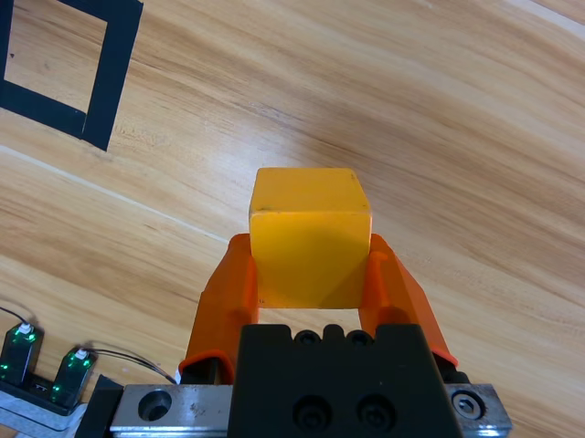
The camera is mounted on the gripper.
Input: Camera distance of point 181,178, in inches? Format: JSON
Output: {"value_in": 10.3}
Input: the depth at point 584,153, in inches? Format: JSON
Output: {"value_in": 9.2}
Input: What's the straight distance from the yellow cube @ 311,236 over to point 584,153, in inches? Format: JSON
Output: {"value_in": 8.8}
